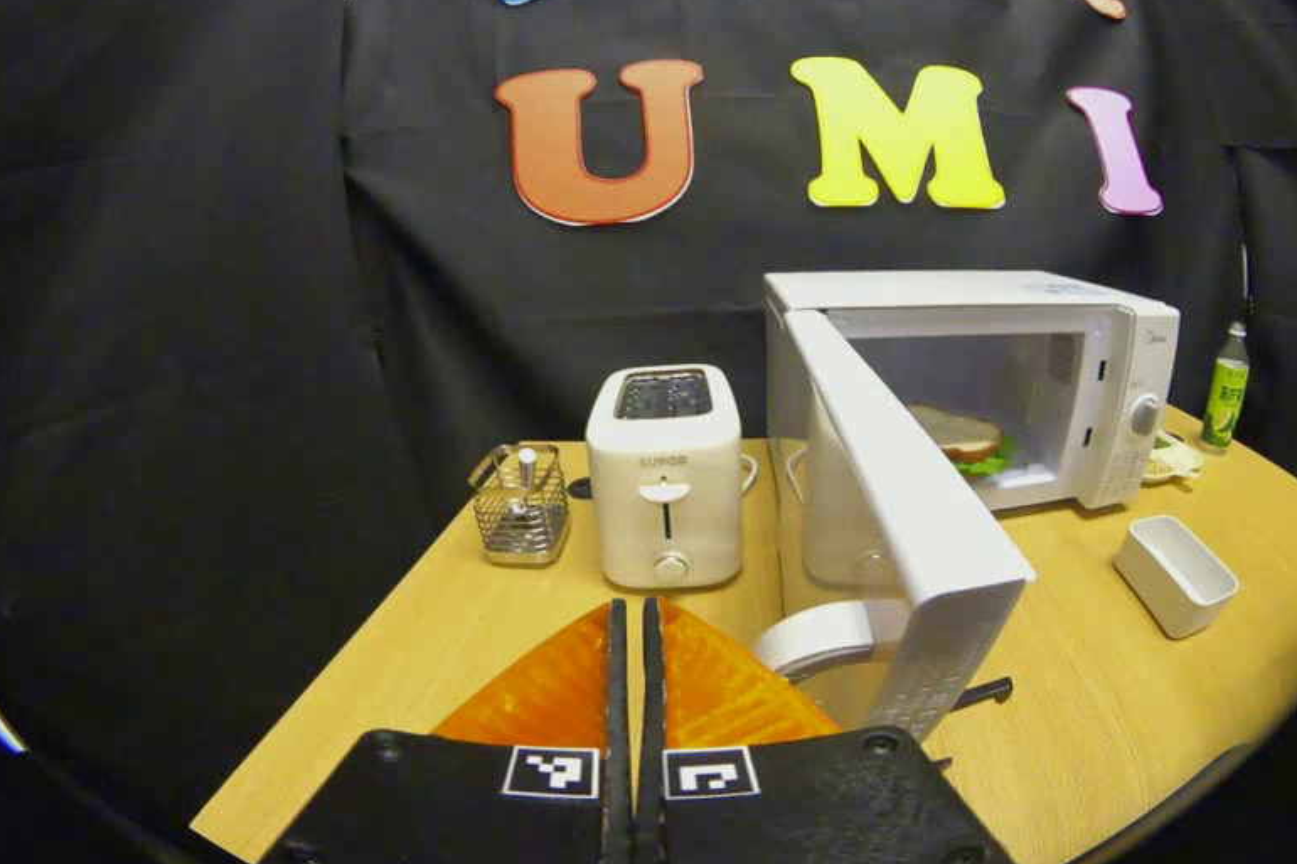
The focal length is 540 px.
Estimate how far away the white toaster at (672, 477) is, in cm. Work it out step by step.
Actual span ≈ 12.4 cm
Opposite edges: (589, 486), (750, 469)
Span in pixels = √((750 - 589)² + (486 - 469)²) = 162 px
Distance from the camera = focal length · actual span / span in pixels = 540 · 12.4 / 162 = 41.3 cm
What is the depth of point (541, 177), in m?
0.739
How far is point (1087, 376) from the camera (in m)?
0.400
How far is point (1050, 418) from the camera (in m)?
0.457
